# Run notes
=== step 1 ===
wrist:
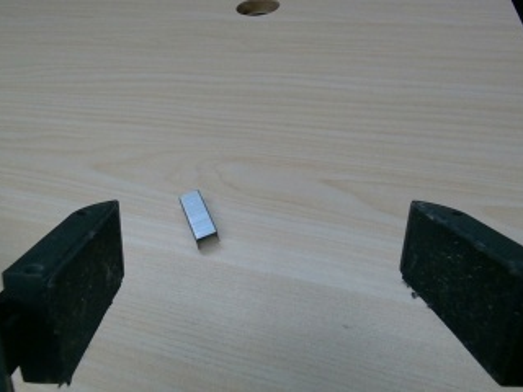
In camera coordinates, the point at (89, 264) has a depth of 2.9 in.
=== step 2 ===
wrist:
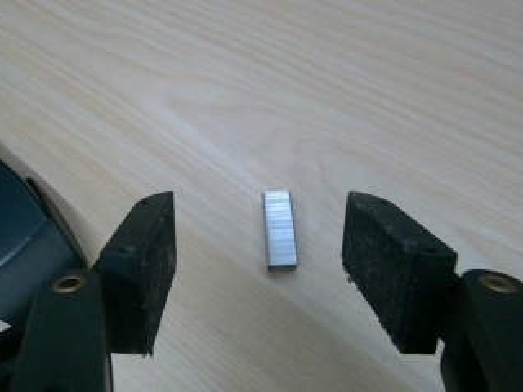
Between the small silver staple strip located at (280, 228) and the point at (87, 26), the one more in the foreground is the small silver staple strip located at (280, 228).
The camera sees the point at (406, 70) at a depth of 7.9 in.
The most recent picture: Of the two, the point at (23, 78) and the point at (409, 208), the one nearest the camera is the point at (409, 208).
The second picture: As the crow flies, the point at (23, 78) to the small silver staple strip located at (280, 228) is 7.4 in.
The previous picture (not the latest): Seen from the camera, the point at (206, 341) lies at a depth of 6.3 in.
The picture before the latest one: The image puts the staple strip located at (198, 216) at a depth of 7.7 in.
